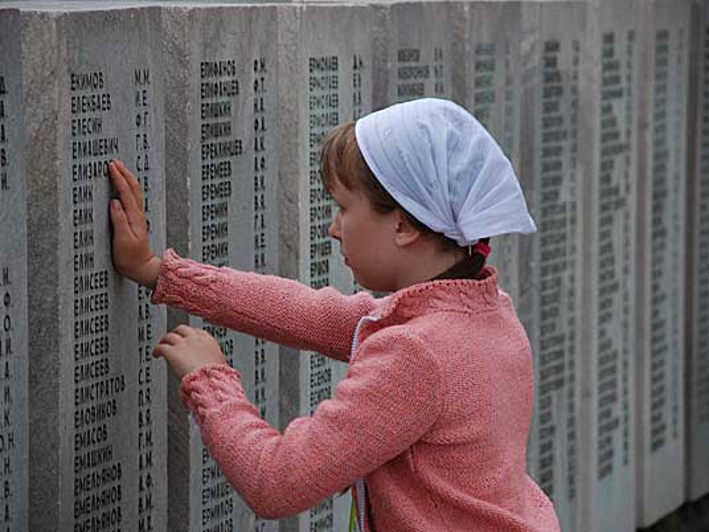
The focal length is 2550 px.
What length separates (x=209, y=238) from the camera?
564 cm

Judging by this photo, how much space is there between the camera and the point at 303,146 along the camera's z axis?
621 cm

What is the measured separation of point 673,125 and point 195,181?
4.49m

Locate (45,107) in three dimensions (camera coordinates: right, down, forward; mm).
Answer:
(-572, -293, 4722)

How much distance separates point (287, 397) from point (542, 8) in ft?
7.46

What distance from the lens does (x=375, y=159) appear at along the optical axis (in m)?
4.40

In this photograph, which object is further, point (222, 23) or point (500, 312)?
point (222, 23)

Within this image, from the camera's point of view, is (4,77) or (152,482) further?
(152,482)

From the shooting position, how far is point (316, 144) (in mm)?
6322

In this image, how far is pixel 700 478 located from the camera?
33.8 feet

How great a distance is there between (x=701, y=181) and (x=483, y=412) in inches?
232

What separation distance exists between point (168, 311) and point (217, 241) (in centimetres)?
24

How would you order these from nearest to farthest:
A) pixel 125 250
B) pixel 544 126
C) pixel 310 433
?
pixel 310 433 → pixel 125 250 → pixel 544 126

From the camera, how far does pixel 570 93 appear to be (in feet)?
27.8

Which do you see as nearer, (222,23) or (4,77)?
(4,77)

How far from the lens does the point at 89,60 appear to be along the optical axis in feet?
16.0

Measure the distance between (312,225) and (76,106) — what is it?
1575 millimetres

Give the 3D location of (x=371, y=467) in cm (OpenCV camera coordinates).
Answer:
(3, 34, 429)

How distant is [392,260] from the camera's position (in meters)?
4.49

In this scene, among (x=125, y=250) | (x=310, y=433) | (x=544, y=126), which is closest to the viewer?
(x=310, y=433)

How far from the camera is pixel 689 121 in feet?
32.7

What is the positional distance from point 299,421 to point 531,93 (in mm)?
3814

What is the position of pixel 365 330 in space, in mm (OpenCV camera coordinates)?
(20, 115, 4564)
